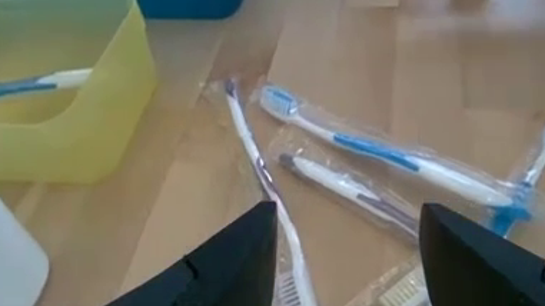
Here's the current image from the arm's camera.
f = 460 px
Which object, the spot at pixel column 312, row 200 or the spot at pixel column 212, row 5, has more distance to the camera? the spot at pixel column 212, row 5
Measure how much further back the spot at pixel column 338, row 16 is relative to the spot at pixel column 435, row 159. 12.3 centimetres
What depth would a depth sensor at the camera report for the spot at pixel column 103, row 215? 29.3 centimetres
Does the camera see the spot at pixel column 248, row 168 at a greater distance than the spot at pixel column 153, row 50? no
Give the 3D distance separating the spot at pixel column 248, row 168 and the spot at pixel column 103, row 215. 9.3 centimetres
